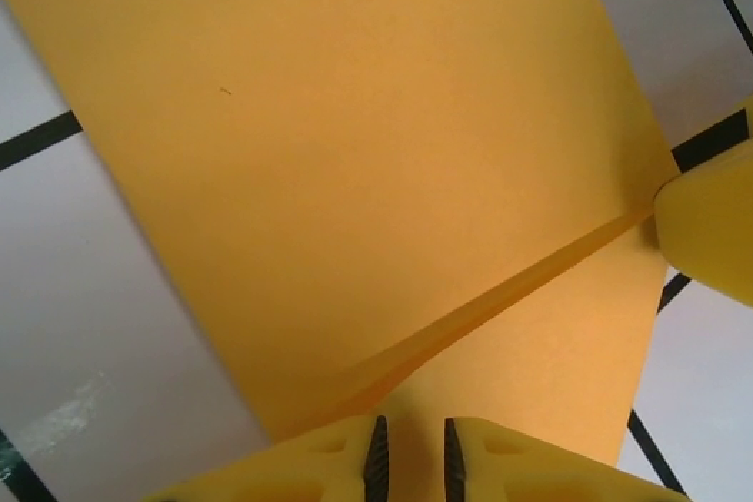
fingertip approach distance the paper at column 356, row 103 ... 0.036 meters
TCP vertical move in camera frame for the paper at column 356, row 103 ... Up
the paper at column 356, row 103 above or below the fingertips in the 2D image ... Above
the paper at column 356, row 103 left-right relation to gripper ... Left
